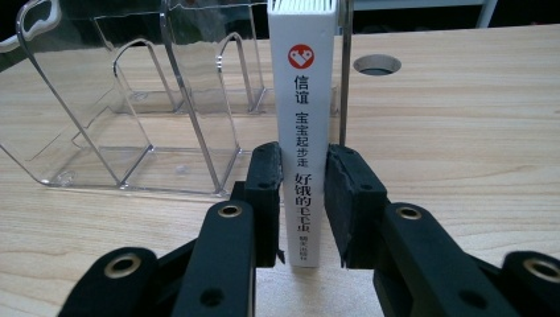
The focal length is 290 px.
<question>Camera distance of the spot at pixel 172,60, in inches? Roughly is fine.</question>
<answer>Approximately 5 inches.</answer>
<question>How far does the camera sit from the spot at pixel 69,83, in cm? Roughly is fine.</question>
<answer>That's 17 centimetres.</answer>
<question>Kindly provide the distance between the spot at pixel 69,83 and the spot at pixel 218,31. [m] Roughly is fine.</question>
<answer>roughly 0.10 metres</answer>
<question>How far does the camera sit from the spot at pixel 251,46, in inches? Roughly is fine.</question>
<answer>Maybe 10 inches.</answer>
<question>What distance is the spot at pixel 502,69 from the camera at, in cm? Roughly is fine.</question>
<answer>The depth is 28 centimetres.</answer>
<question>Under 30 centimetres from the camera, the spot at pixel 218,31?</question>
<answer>Yes</answer>
